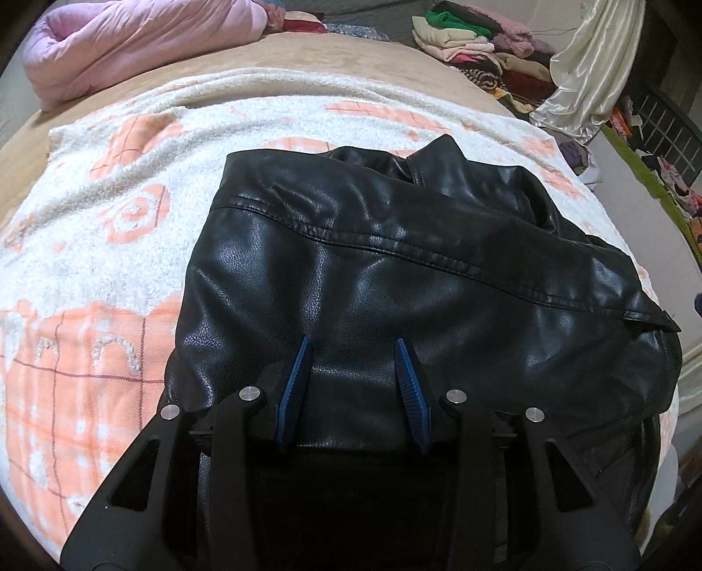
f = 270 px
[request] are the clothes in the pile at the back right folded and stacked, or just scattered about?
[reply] they're mostly folded and stacked in a pile.
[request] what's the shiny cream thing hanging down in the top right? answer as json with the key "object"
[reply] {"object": "curtain"}
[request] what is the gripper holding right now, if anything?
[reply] nothing, the jaws are empty
[request] What is the depth value of the spot at pixel (502, 170)?
[reply] The spot at pixel (502, 170) is at a depth of 27.1 cm.
[request] The black leather jacket seen at (394, 263) or the spot at pixel (191, 331): which one is nearer the camera?
[reply] Of the black leather jacket seen at (394, 263) and the spot at pixel (191, 331), the camera is closer to the spot at pixel (191, 331).
[request] The spot at pixel (128, 236): more than 6.4 cm from the lens or not?
[reply] yes
